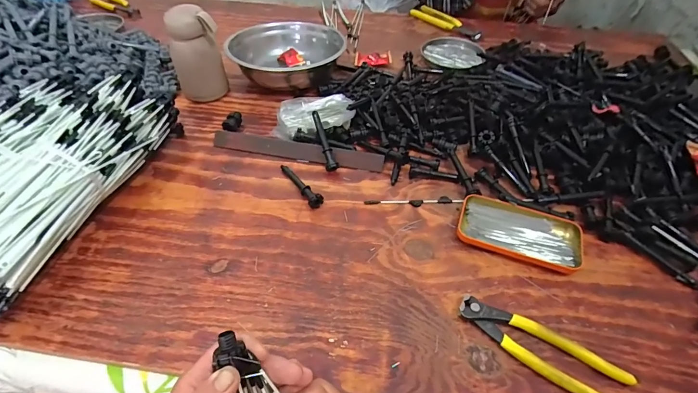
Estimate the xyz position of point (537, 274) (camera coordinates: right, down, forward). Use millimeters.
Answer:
(229, 95, 442)

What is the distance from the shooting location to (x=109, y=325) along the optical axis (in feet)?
1.256

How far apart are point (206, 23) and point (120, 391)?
52.0 centimetres

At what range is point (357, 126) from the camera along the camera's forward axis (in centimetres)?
59.4

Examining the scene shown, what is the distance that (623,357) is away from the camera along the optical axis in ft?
1.221

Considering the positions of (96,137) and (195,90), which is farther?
(195,90)

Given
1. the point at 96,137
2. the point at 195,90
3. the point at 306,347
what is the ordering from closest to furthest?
the point at 306,347 → the point at 96,137 → the point at 195,90

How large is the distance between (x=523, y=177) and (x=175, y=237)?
0.488 metres

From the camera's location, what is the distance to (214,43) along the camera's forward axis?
0.629 meters

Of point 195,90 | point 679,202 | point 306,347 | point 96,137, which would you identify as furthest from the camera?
point 195,90

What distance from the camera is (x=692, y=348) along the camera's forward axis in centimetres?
38.4

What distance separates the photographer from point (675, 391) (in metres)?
0.353

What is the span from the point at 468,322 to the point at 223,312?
0.868ft

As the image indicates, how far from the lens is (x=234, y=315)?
39.3cm

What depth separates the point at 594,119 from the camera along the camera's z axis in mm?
605

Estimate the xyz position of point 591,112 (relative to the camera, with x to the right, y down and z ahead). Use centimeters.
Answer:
(41.4, -14.3, 62.1)

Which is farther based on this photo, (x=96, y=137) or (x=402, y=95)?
(x=402, y=95)

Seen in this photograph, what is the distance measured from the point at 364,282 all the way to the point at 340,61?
0.544 metres

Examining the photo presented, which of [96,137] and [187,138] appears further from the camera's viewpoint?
[187,138]

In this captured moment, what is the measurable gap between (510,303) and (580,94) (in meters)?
0.458

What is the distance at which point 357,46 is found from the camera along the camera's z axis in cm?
84.3

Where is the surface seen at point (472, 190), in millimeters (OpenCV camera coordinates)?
(170, -8, 500)

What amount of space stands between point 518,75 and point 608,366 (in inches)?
22.72
